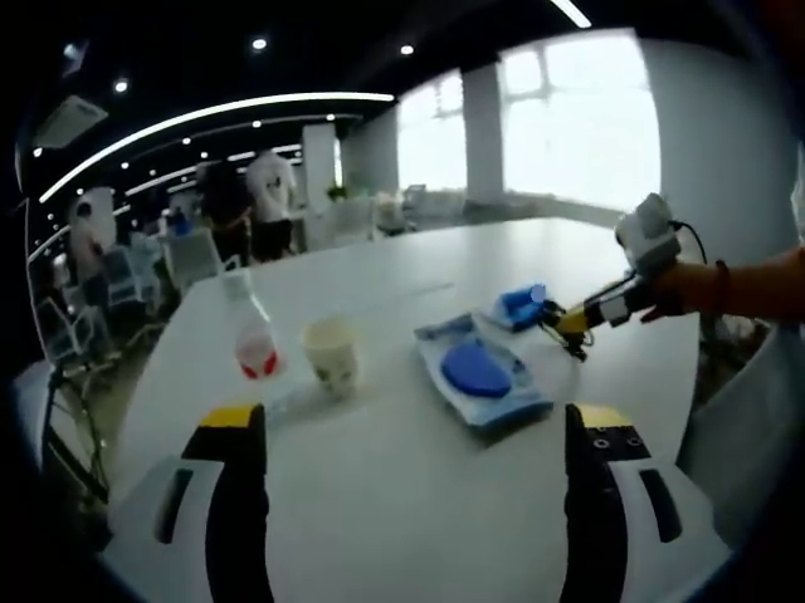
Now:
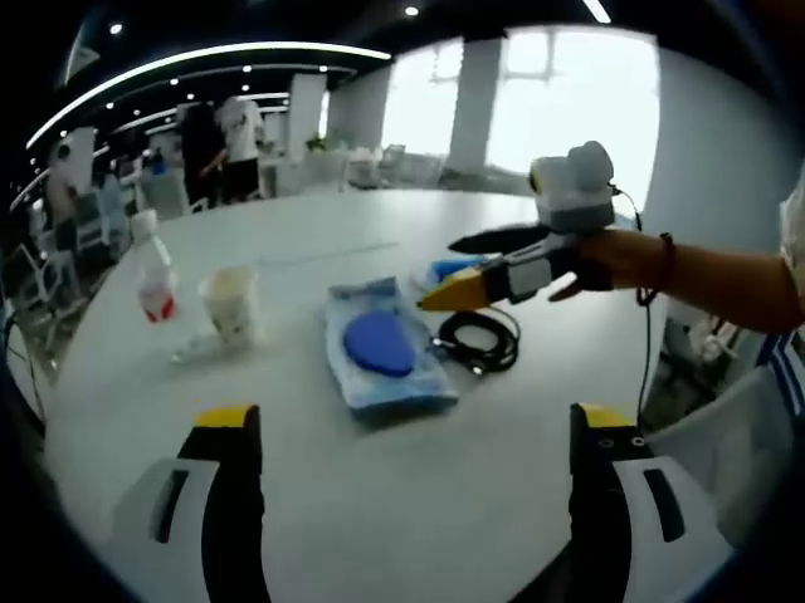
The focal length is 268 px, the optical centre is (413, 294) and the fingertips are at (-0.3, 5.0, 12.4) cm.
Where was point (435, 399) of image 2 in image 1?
[539, 407]
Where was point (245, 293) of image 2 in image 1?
[353, 341]
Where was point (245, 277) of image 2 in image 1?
[344, 328]
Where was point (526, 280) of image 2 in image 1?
[611, 311]
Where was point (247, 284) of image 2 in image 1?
[352, 333]
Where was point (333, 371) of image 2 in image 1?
[447, 399]
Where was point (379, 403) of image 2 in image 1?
[495, 419]
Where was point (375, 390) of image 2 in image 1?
[487, 408]
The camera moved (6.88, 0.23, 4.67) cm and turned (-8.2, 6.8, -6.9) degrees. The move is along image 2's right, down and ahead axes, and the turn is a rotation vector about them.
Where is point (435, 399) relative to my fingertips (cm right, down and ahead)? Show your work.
Match in image 1: (539, 407)
Lens distortion: too large to triangulate
Estimated depth ~ 22.9 cm
Right of the camera ~ 2.0 cm
Down from the camera ~ 9.5 cm
From the fingertips = (right, down, depth) - fingertips = (2.0, 9.5, 22.9) - (-0.3, 5.0, 12.4) = (2.3, 4.5, 10.5) cm
Is that point where the fingertips would close? no
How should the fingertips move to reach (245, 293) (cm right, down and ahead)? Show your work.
Match in image 1: (353, 341)
Lens distortion: too large to triangulate
Estimated depth ~ 23.5 cm
Right of the camera ~ -17.1 cm
Down from the camera ~ -0.1 cm
From the fingertips = (right, down, depth) - fingertips = (-17.1, -0.1, 23.5) - (-0.3, 5.0, 12.4) = (-16.8, -5.1, 11.1) cm
Is that point where the fingertips would close? no
